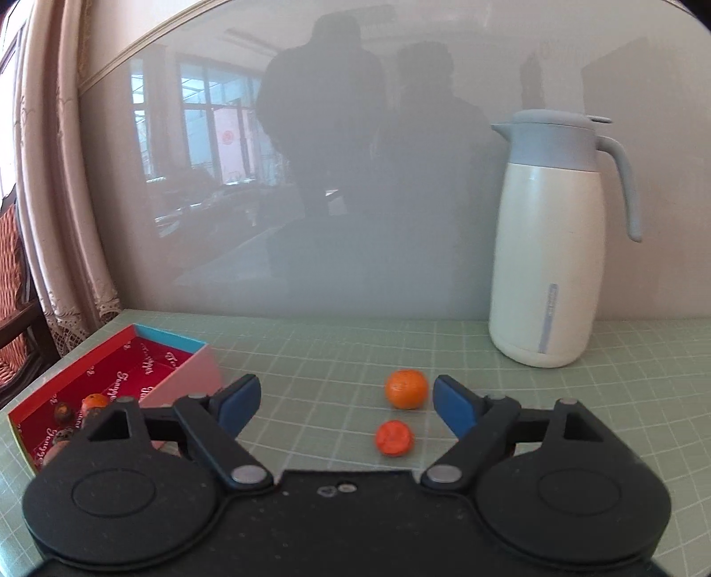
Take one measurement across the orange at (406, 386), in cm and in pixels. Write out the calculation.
Real size: about 3.8 cm
Edge pixels: (406, 369), (406, 409)
Size in pixels = 409 - 369 = 40 px
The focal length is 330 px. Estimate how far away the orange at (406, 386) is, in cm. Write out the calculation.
Distance from the camera = focal length * real size / size in pixels = 330 * 3.8 / 40 = 31.4 cm
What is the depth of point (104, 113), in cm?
47.9
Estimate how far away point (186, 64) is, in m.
0.404
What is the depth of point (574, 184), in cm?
24.6
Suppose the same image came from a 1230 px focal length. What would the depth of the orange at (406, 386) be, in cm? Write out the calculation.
Distance from the camera = focal length * real size / size in pixels = 1230 * 3.8 / 40 = 116.8 cm
